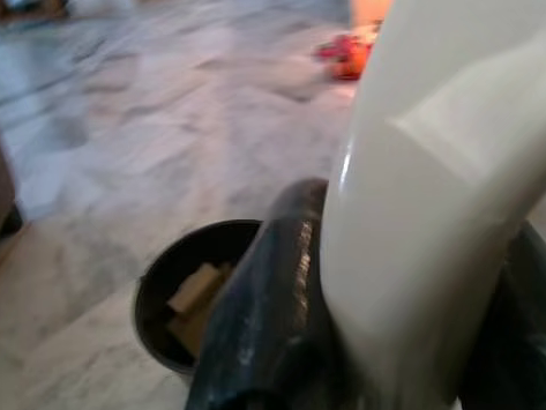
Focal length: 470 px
Q1. nearer the camera? the spot at pixel (10, 356) or the spot at pixel (384, 395)
A1. The spot at pixel (384, 395)

Q2. Find the depth of the spot at pixel (458, 378).
A2. 0.068 m

Q3. What depth does the camera see the spot at pixel (15, 390) at?
A3. 0.980 m

Q4. Is the spot at pixel (98, 374) in excess of 2 m from the lens?
A4. Nope

Q5. What is the depth value of the spot at pixel (186, 371)?
A5. 0.687 m

Q6. Checking: how far is the spot at pixel (97, 363) from my camera right now?
A6. 0.992 m

Q7. In three-dimensional space, how far apart are the spot at pixel (10, 356) and the spot at pixel (458, 378)?
A7. 1.167 m

